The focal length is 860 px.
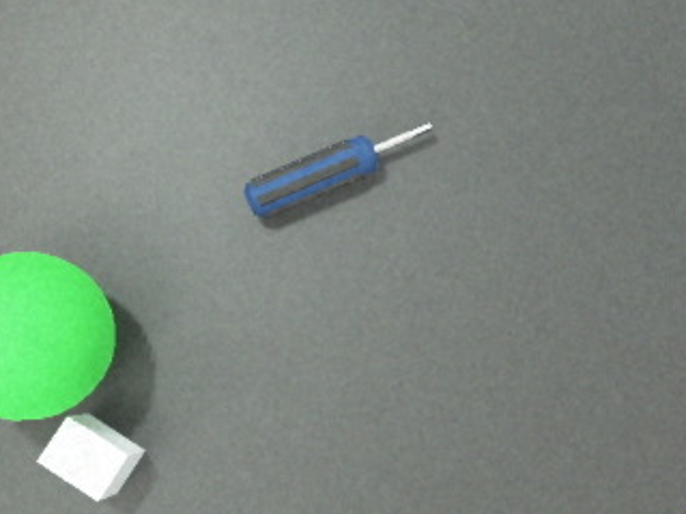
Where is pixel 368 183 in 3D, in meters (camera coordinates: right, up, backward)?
(0.013, 0.036, -0.425)

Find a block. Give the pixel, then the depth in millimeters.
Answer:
(91, 457), 385 millimeters

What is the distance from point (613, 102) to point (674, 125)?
0.03 m

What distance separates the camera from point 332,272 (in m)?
0.42

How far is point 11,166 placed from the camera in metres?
0.43

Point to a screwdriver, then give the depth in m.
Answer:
(319, 173), 0.407 m

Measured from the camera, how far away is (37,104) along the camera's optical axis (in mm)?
439

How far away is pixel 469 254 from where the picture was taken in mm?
418

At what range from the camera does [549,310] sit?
41.2 centimetres

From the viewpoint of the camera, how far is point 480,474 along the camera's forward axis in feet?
1.32

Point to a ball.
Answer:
(24, 336)

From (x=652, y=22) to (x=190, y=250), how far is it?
10.12 inches

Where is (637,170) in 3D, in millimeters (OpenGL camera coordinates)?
(146, 43, -420)

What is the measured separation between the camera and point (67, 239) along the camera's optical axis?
42.8 centimetres

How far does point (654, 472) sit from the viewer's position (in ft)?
1.31
